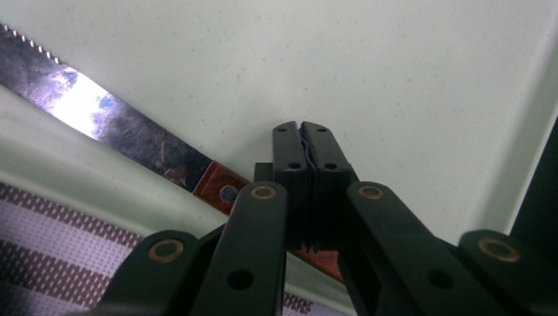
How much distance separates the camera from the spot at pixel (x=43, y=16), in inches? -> about 3.3in
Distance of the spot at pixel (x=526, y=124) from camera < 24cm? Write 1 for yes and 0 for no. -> 1
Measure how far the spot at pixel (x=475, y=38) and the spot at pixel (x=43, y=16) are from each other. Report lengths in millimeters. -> about 164mm
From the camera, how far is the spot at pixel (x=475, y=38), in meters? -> about 0.131m
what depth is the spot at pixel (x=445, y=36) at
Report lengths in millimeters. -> about 126mm
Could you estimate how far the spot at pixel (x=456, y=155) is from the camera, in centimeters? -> about 13.0cm
